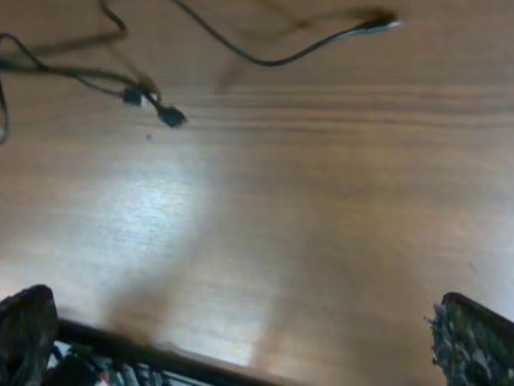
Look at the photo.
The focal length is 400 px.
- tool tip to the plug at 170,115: 28.6 centimeters.
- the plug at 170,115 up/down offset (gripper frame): Down by 3.8 centimeters.
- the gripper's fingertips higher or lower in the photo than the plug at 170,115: Lower.
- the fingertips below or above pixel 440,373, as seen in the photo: Above.
